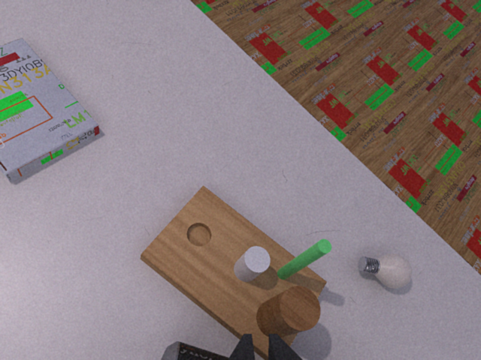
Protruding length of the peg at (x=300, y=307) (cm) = 4.6 centimeters
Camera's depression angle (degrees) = 59 degrees
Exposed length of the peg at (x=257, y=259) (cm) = 2.8 centimeters
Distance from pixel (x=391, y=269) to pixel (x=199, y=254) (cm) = 14.5 centimeters
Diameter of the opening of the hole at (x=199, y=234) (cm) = 1.8 centimeters
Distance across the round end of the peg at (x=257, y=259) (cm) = 1.7 centimeters
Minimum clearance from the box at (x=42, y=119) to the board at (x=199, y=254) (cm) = 9.0 centimeters
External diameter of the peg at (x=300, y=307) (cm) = 2.5 centimeters
